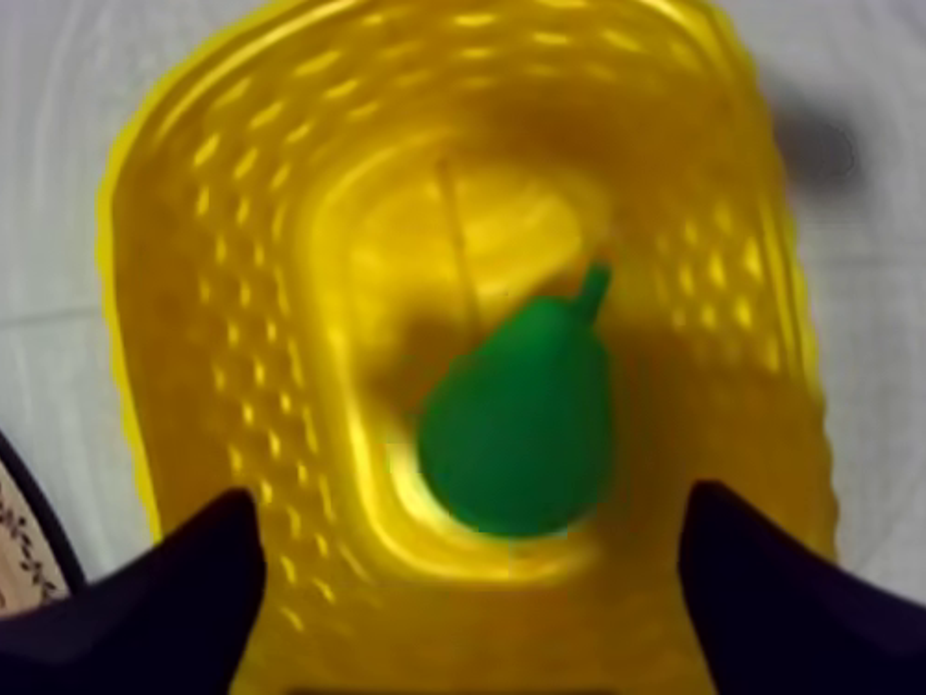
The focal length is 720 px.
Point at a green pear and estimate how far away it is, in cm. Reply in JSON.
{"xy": [518, 416], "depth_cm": 25.4}
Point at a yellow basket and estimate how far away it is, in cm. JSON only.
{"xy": [209, 278], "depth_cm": 21.8}
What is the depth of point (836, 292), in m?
0.256
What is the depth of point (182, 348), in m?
0.199
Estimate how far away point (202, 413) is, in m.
0.204
